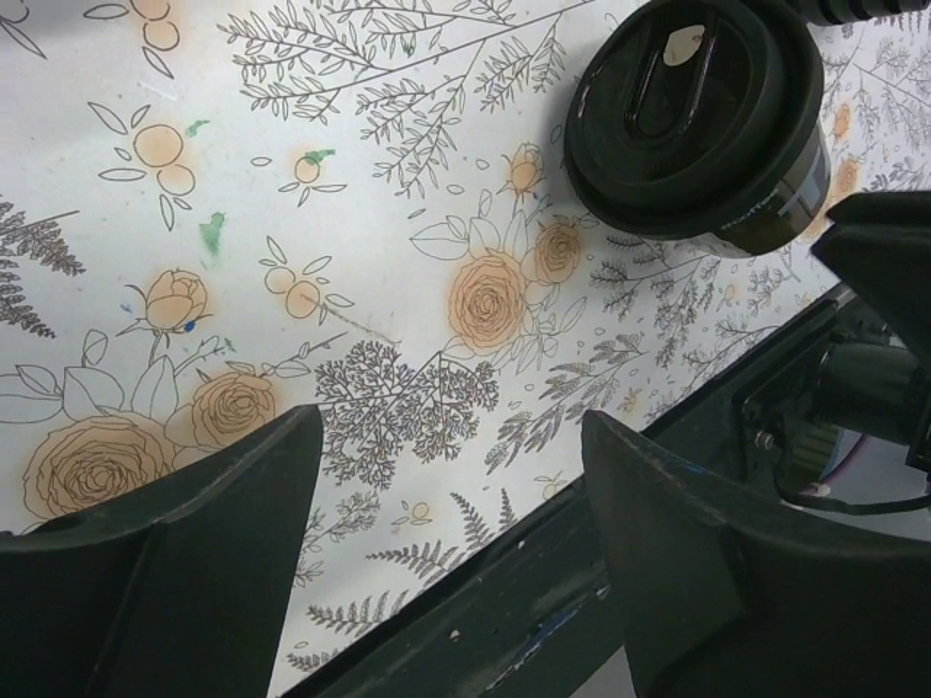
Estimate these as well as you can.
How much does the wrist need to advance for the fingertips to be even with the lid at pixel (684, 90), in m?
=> 0.120 m.
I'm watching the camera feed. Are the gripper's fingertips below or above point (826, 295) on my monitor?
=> Below.
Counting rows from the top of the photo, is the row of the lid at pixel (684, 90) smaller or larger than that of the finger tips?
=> Smaller.
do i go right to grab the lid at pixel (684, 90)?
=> Yes.
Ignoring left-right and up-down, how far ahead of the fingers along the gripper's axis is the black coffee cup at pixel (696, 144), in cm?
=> 10.2 cm.
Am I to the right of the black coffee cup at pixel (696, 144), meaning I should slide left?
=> No.
